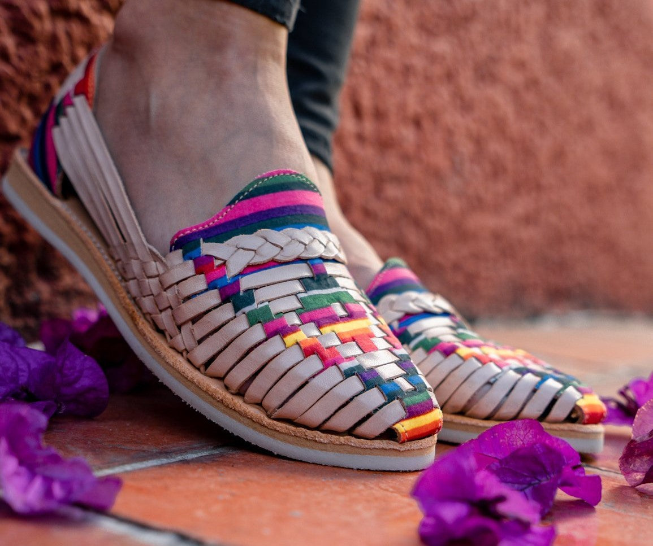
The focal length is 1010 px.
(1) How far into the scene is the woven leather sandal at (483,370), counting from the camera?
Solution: Estimated at 19.7 in.
